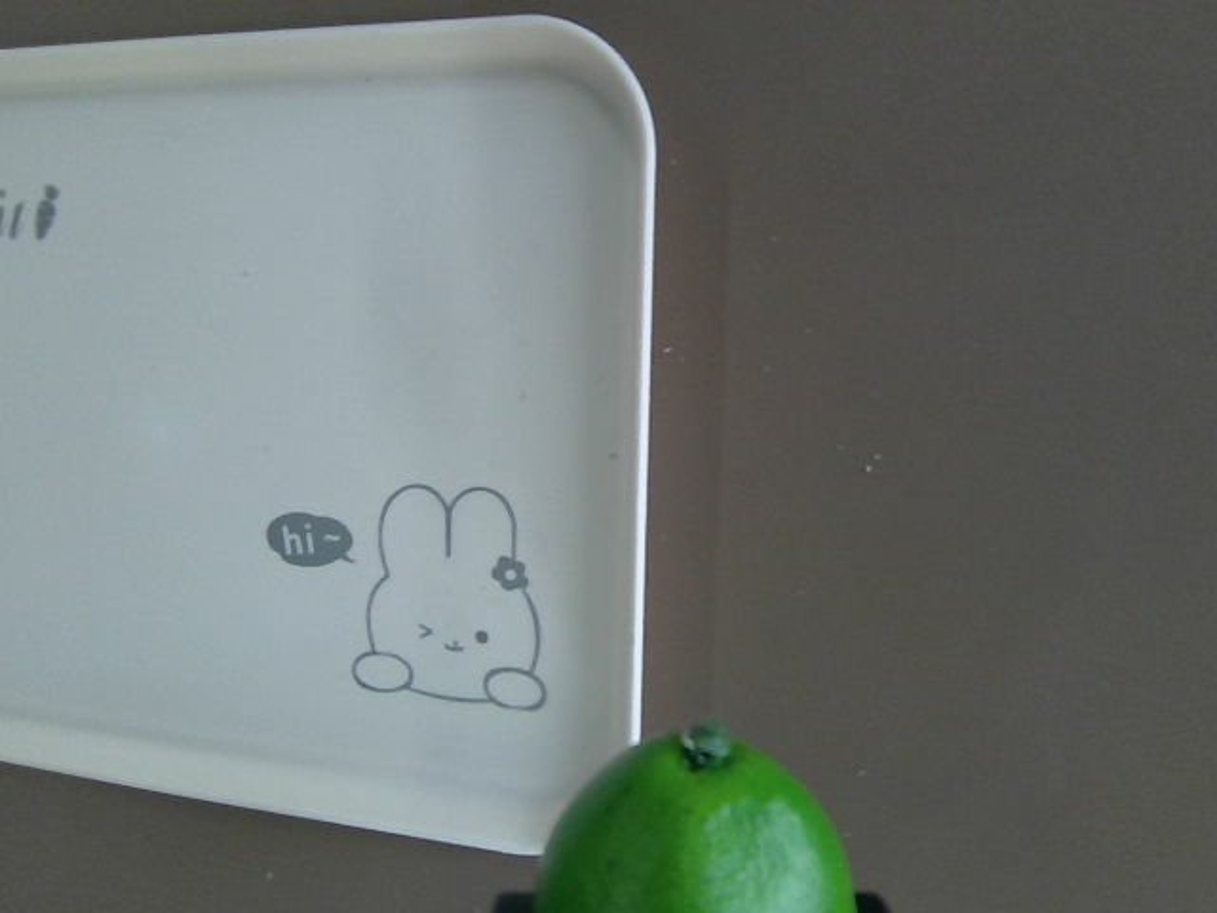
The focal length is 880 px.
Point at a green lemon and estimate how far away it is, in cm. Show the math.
Position in the image: (695, 822)
Endpoints: (560, 818), (828, 818)
Size in pixels = 828 - 560 = 268 px
Physical size ≈ 3.7 cm
Distance from the camera = focal length · physical size / size in pixels = 880 · 3.7 / 268 = 12.1 cm
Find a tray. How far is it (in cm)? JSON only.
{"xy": [328, 271], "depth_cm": 25.3}
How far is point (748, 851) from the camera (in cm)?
11.0
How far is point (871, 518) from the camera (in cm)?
22.4
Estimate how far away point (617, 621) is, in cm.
24.2
